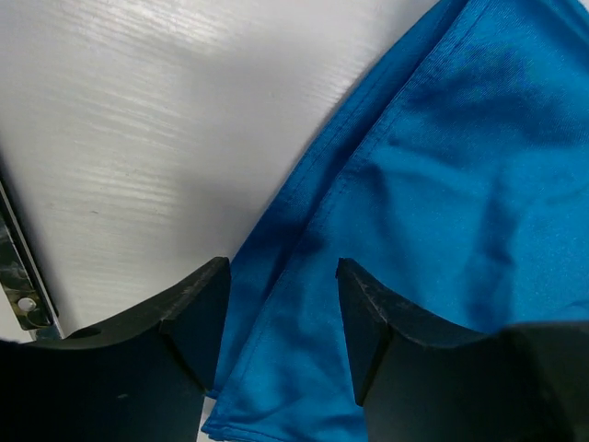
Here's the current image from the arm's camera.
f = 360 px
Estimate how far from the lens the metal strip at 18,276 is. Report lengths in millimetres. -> Close to 139 millimeters.
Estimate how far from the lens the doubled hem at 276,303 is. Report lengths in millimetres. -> Close to 174 millimeters.
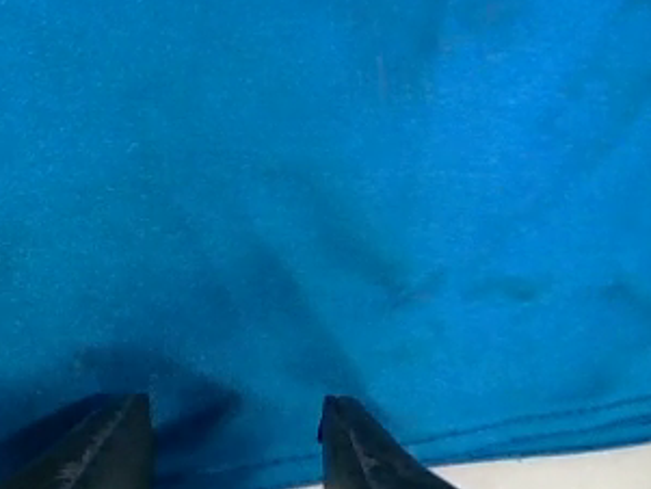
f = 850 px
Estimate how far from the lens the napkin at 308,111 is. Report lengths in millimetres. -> Close to 170 millimeters.
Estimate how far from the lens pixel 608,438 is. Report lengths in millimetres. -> Close to 225 millimeters.
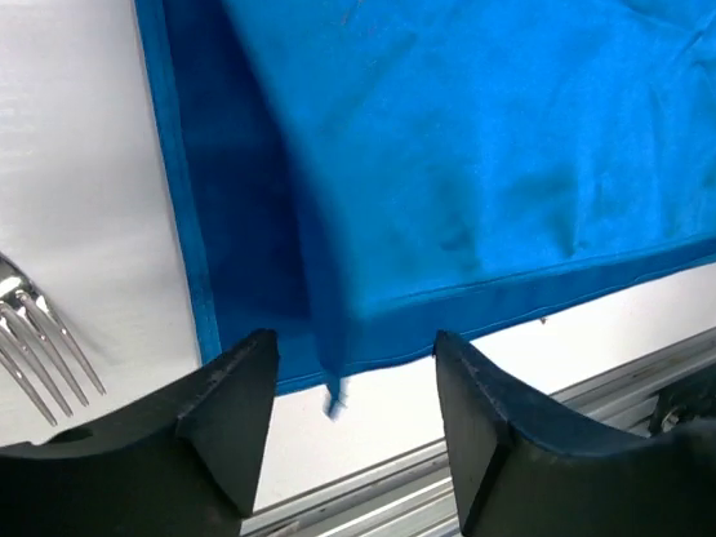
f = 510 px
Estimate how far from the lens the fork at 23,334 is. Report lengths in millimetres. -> Close to 181 millimeters.
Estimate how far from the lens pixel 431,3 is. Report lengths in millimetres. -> Close to 205 millimeters.
